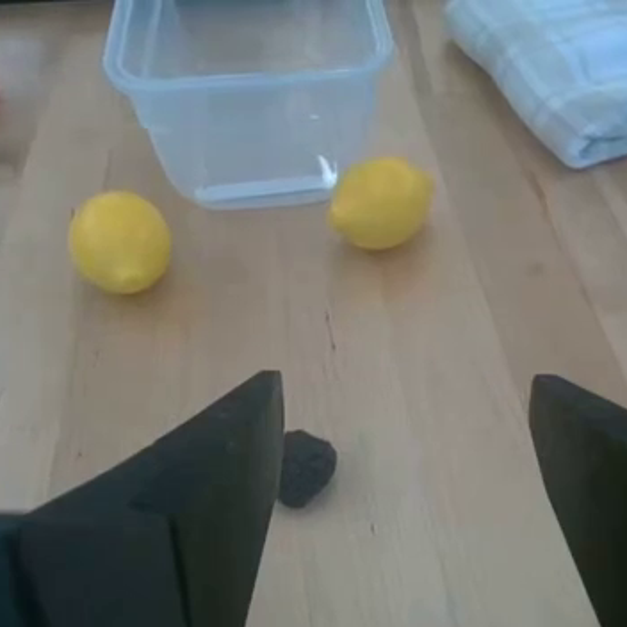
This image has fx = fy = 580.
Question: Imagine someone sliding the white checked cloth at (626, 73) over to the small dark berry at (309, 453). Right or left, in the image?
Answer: left

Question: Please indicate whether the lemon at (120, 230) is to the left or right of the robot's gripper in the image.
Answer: left

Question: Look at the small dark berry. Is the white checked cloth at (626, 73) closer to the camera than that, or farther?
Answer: farther

